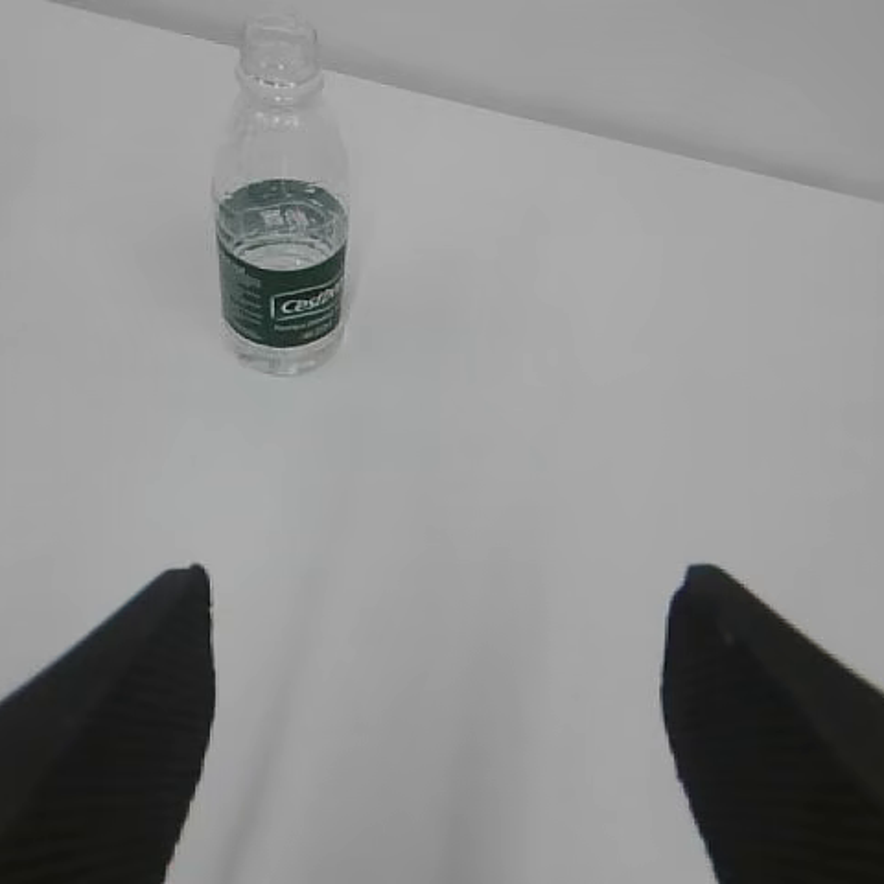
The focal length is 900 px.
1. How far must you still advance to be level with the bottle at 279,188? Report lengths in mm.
Looks like 288 mm.
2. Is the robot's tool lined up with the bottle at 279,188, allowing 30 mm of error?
no
